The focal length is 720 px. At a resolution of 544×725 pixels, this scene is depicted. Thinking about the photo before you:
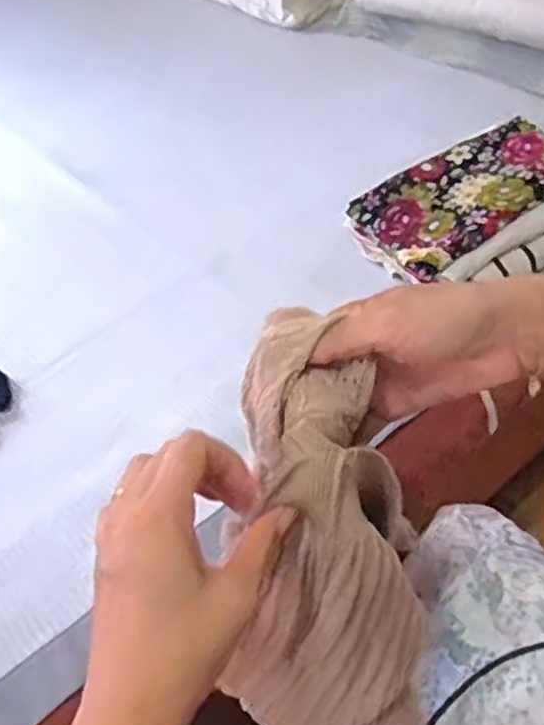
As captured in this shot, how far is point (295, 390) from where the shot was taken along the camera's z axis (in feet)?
1.189

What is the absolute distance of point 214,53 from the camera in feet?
4.609

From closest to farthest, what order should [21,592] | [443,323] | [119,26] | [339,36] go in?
[443,323]
[21,592]
[339,36]
[119,26]

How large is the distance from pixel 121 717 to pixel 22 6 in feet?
5.195

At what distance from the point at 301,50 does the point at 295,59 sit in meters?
0.021

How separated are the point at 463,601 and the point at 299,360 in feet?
1.211

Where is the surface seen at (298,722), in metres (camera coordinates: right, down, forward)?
(0.019, 0.251, 0.513)

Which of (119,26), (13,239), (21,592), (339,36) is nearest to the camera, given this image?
(21,592)

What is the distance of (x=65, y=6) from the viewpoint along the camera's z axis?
60.00 inches

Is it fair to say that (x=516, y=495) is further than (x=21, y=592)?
Yes

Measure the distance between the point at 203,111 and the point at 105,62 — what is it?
0.796ft

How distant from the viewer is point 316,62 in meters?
1.315

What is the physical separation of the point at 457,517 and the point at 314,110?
0.875m

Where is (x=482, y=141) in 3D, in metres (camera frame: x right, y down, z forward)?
(0.271, -0.284, 0.901)

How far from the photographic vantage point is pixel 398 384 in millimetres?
400

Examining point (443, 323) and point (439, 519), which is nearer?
point (443, 323)

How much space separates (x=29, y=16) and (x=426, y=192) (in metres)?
1.069

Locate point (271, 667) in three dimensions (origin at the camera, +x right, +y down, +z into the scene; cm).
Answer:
(0.1, 18.8, 45.4)

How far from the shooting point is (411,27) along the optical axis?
1.168 m

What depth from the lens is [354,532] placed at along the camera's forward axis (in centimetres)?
37.8

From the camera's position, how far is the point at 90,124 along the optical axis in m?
1.337

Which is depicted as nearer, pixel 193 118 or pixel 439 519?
pixel 439 519

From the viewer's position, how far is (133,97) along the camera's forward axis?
4.515 feet
